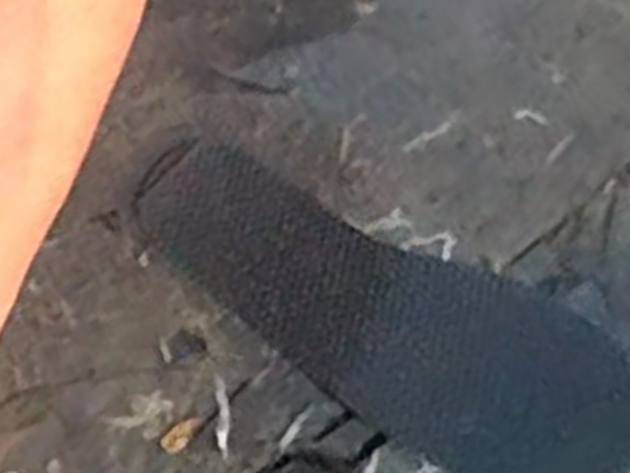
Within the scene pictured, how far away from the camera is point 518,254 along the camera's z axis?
56.0cm

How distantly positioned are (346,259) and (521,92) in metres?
0.133

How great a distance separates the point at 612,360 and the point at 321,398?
0.446 ft

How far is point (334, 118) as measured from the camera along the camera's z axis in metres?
0.565

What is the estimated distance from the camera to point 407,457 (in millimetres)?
508

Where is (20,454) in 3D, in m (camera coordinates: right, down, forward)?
(-0.136, 0.101, 0.506)

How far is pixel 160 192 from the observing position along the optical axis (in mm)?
548

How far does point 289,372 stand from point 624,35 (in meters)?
0.255

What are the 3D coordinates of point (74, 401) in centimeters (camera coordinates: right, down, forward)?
(-11.2, 7.7, 51.4)

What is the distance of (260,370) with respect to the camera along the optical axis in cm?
52.3

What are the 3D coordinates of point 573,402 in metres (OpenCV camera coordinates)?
(0.117, 0.076, 0.524)

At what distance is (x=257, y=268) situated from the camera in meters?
0.538

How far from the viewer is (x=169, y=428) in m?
0.508

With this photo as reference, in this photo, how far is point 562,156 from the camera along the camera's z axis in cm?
58.1

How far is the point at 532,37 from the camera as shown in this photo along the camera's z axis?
1.955 ft

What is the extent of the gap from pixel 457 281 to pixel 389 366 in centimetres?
5.4
